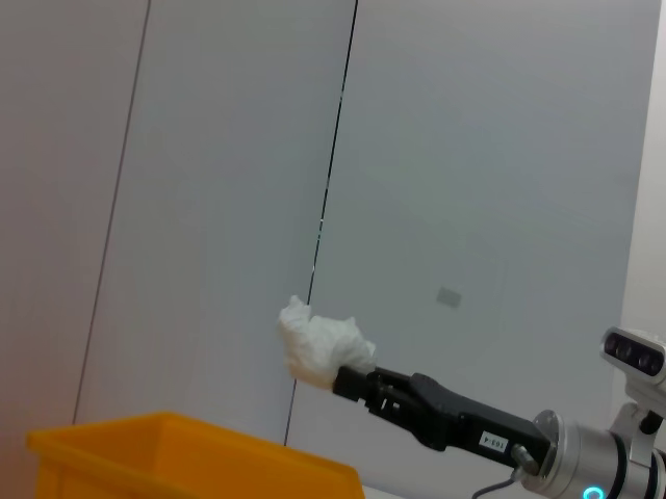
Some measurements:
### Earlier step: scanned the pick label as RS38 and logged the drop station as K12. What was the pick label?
The pick label was RS38.

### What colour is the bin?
The bin is yellow-orange.

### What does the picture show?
A robot arm with a black gripper holds a crumpled white item near an open yellow-orange bin, in front of pale grey panels.

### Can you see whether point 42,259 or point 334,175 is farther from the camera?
Point 334,175, by depth.

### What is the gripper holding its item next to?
An open plastic container

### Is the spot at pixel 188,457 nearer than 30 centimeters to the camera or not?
no

